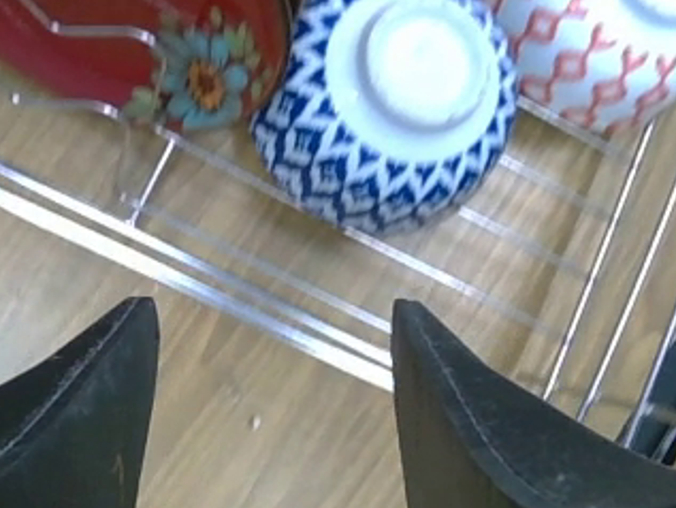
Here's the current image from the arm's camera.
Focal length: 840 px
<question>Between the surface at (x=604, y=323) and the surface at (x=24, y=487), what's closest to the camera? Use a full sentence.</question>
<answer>Of the two, the surface at (x=604, y=323) and the surface at (x=24, y=487), the one nearest the camera is the surface at (x=24, y=487).</answer>
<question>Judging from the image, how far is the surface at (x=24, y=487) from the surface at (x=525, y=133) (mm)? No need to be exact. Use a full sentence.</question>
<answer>A string stretched from the surface at (x=24, y=487) to the surface at (x=525, y=133) would measure 352 mm.</answer>
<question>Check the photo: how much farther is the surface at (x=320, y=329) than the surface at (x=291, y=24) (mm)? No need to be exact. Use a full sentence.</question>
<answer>Taking the surface at (x=291, y=24) as the reference, the surface at (x=320, y=329) is farther away by 107 mm.</answer>
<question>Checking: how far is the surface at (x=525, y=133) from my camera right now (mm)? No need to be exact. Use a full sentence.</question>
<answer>The distance between the camera and the surface at (x=525, y=133) comes out to 402 mm.</answer>
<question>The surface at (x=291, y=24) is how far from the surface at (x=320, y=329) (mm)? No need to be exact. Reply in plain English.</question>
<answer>Straight-line distance, the surface at (x=320, y=329) to the surface at (x=291, y=24): 151 mm.</answer>
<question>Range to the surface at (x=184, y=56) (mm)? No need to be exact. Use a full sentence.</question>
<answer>From the lens, the surface at (x=184, y=56) is about 297 mm away.</answer>
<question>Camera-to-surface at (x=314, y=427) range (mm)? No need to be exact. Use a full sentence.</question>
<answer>The photo places the surface at (x=314, y=427) at a depth of 370 mm.</answer>
